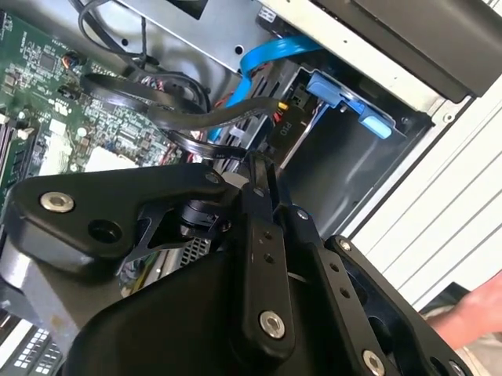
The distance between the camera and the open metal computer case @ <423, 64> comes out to 131 mm.
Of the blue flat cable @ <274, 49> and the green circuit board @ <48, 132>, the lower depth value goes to the blue flat cable.
